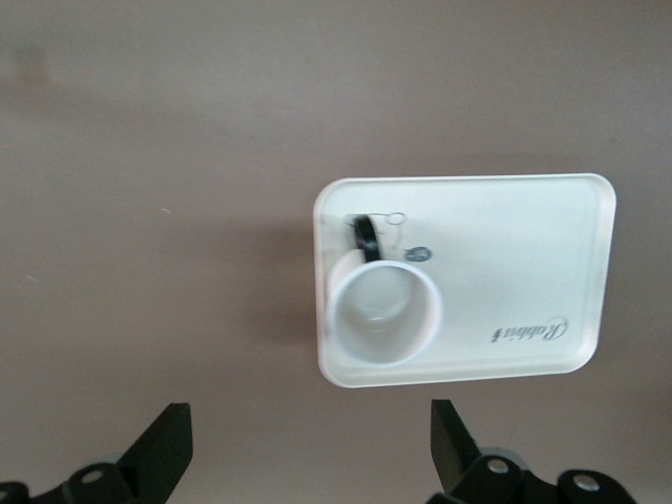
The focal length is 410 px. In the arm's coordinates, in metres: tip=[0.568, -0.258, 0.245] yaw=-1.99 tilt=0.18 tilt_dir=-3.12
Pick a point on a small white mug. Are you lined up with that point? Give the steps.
Small white mug: pixel (382, 312)
Where the gripper would land: (309, 257)
Error right in the image ≈ 0.073 m
Error up in the image ≈ -0.061 m
Image right, in the arm's axes = (cos(yaw), sin(yaw)) = (cos(-1.99), sin(-1.99)) = (-0.407, -0.913)
Image up, in the arm's axes = (-sin(yaw), cos(yaw)) = (0.913, -0.407)
Move = error right × image right + error up × image up = 0.073 × (-0.407, -0.913) + (-0.061) × (0.913, -0.407) = (-0.085, -0.042) m
Goal = tip + move = (0.568, -0.258) + (-0.085, -0.042) = (0.483, -0.300) m
Length of the move = √((-0.085)² + (-0.042)²) = 0.095 m
Lined up (within 0.02 m)? 0.095 ≥ 0.02, so no
